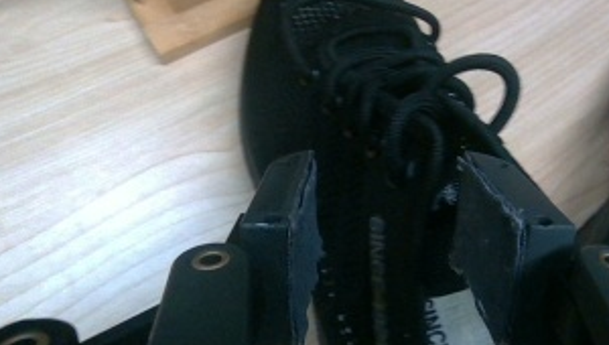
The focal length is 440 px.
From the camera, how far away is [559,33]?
268 millimetres

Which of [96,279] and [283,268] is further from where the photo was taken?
[96,279]

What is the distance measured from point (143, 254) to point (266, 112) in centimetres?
8.9

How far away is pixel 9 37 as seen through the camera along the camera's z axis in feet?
0.854

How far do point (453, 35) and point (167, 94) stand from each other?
0.172 metres

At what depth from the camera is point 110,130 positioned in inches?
9.40

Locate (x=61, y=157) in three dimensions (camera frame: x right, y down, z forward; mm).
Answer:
(-121, -8, 233)

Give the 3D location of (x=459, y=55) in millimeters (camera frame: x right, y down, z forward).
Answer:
(94, -71, 260)

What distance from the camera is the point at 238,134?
23.8cm

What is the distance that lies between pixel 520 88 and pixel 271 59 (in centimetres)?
14.1

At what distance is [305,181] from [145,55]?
0.197 metres

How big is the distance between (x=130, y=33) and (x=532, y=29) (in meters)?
0.245

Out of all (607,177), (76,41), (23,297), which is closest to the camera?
(23,297)

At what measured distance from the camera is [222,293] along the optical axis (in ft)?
0.217

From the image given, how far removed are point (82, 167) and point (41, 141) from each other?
0.027 m

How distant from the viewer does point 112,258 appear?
214mm

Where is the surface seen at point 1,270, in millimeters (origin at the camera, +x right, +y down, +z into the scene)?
(-136, 45, 212)

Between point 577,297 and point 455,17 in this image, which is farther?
point 455,17

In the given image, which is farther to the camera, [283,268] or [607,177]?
[607,177]

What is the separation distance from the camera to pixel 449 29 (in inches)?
10.53

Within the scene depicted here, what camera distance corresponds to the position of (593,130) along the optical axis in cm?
24.2

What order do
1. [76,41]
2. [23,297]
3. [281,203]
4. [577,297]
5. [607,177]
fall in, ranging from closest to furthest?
[577,297]
[281,203]
[23,297]
[607,177]
[76,41]

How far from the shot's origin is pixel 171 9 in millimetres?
257
